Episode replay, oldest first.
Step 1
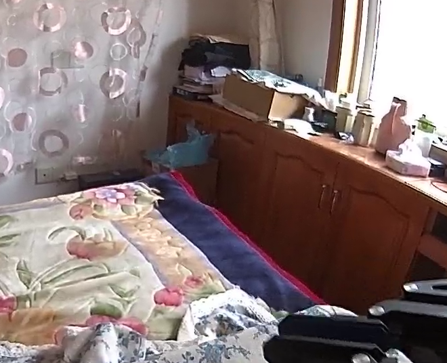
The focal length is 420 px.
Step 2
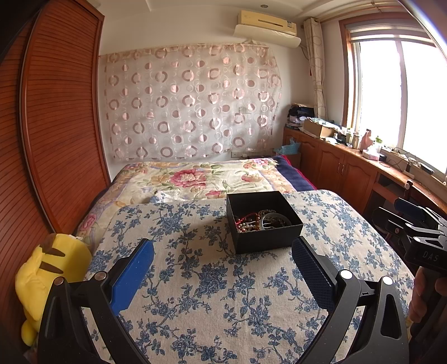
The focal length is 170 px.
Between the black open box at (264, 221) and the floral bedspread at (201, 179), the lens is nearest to the black open box.
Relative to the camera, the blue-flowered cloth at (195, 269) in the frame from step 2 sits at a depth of 0.3 m.
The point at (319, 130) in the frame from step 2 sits 1.5 m from the camera.
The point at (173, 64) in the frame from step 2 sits 1.6 m from the camera.
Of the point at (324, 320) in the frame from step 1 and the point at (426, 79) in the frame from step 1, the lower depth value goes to the point at (324, 320) in the frame from step 1.
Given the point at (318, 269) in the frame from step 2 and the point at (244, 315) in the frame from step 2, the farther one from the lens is the point at (244, 315) in the frame from step 2.
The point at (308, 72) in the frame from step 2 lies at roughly 1.8 m from the camera.
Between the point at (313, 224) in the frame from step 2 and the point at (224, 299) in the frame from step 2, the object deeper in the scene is the point at (313, 224) in the frame from step 2.
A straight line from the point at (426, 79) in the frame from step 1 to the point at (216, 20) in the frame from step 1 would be 1.2 m long.
